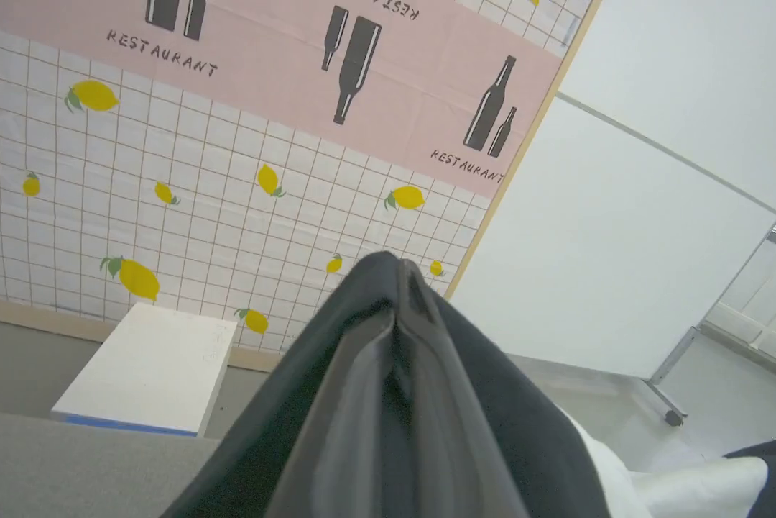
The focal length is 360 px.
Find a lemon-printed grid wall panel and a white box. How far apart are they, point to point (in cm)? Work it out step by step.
Lemon-printed grid wall panel: at (210, 215), depth ≈ 68.9 cm
White box: at (152, 367), depth ≈ 63.2 cm
Difference across the image ≈ 28.9 cm
Depth difference = 68.9 - 63.2 = 5.7 cm
Straight-line distance = √(difference across the image² + depth difference²) = √(28.9² + 5.7²) = 29.5 cm
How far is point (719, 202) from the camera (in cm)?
105.0
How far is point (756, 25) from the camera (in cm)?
81.3
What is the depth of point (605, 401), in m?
1.291
